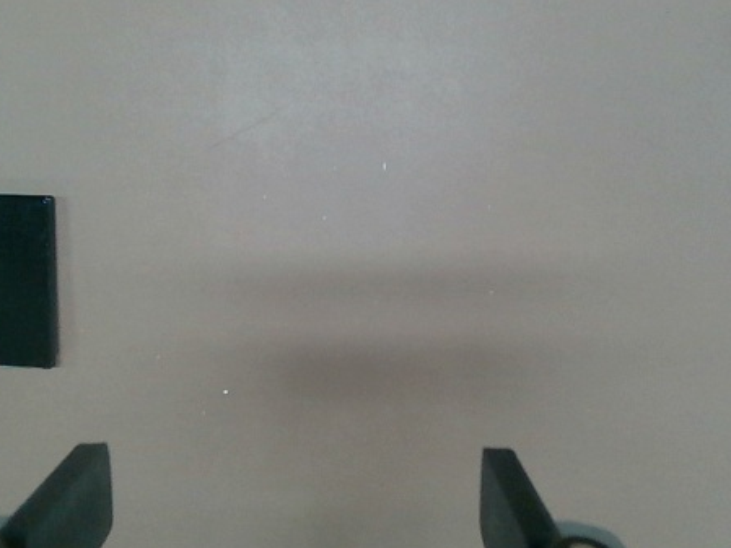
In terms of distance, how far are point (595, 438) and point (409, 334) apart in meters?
0.198

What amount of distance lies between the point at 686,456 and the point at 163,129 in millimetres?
561

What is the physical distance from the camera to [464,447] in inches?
23.46

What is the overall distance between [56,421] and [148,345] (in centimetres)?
11.9

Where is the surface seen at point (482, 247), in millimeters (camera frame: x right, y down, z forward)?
(103, -24, 563)

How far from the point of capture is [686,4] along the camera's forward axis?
1.727 ft

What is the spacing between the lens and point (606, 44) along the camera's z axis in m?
0.532

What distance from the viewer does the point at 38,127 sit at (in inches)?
21.32

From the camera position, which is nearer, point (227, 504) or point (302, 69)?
point (302, 69)

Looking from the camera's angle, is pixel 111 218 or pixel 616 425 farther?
pixel 616 425

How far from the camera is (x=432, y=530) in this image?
611 millimetres

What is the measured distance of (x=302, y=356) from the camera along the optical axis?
0.580m

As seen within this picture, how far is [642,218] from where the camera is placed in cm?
55.9

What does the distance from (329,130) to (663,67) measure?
29.2 cm

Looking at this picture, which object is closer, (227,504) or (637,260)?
(637,260)

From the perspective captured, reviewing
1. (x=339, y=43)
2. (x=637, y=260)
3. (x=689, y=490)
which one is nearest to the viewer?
(x=339, y=43)

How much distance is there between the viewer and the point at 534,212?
55.7 cm

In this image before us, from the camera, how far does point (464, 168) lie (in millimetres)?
550

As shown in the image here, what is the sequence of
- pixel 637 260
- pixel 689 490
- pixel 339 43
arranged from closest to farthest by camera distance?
pixel 339 43, pixel 637 260, pixel 689 490

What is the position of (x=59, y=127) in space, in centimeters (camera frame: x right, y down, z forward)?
(-27.2, -13.0, 54.2)

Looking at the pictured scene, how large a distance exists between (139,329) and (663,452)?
496 millimetres

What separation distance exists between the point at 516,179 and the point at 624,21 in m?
0.161

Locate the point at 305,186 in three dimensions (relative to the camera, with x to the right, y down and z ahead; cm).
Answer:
(-5.3, -7.8, 55.2)
